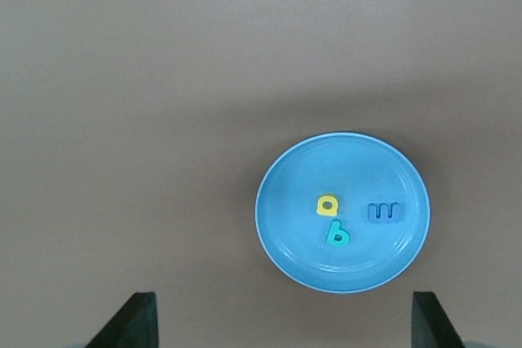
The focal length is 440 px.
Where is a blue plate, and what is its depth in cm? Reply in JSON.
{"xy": [344, 202], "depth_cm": 50.8}
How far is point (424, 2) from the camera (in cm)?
45.6
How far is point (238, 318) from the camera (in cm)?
55.7
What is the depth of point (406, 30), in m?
0.46
